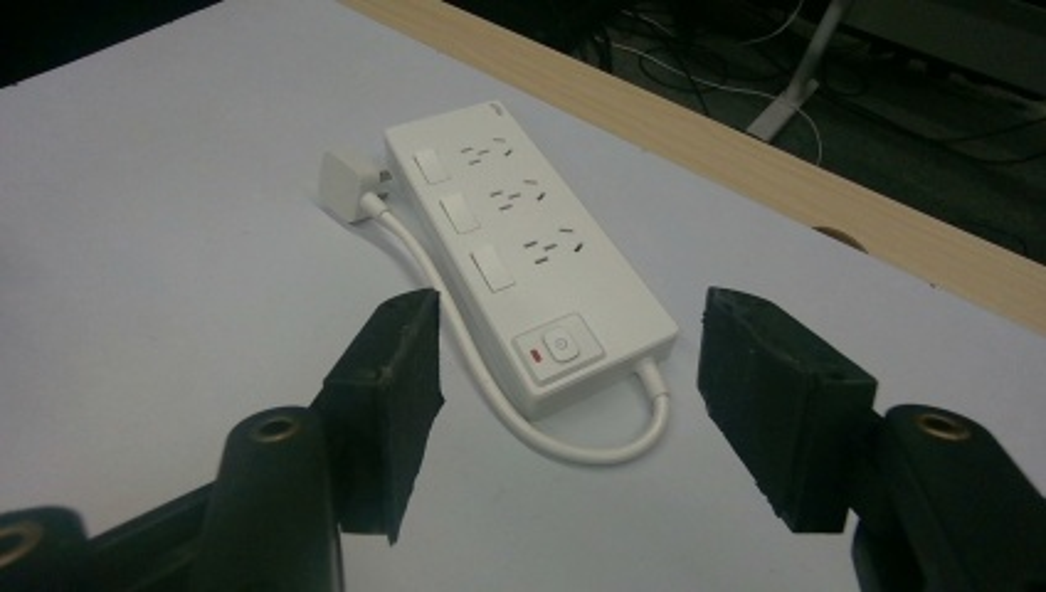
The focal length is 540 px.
The white plastic three-socket power strip is approximately 8.9 cm in width.
The distance from the camera to the switch @ <425, 159> is 33.3 cm.
distance from the switch @ <425, 159> to the white plastic three-socket power strip @ <563, 314> is roughly 14.0 cm
